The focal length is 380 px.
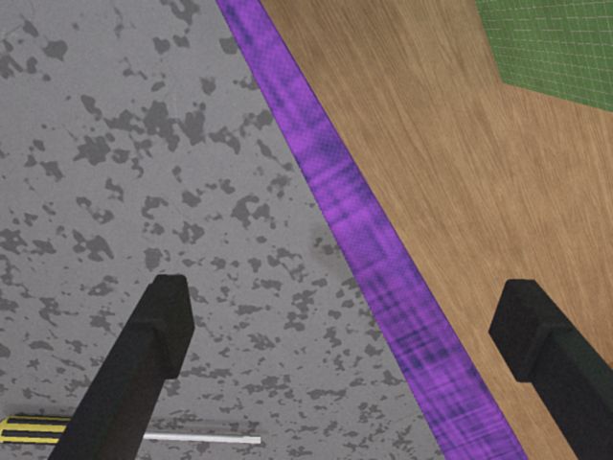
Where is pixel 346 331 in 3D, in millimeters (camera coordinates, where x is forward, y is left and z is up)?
(192, -20, -52)

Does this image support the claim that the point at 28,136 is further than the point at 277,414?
No

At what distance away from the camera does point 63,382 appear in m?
0.203

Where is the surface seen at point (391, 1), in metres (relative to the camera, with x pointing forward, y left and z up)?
(0.720, -0.162, 0.438)

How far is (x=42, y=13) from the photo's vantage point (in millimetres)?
122

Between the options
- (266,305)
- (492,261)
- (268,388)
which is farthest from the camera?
(492,261)

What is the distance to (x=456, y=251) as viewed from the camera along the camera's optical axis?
3.272 feet

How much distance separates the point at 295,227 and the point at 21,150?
0.359 feet

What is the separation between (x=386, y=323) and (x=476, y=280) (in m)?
0.960

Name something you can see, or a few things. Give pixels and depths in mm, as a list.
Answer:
- screwdriver (55, 426): 207 mm

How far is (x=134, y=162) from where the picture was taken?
147 millimetres

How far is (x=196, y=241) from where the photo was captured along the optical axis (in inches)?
6.48

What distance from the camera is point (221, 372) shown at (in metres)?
0.204

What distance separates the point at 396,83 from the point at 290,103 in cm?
72.8

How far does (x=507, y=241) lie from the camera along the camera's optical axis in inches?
38.92

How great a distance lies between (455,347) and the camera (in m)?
0.203

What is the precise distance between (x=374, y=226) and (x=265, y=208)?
48 mm
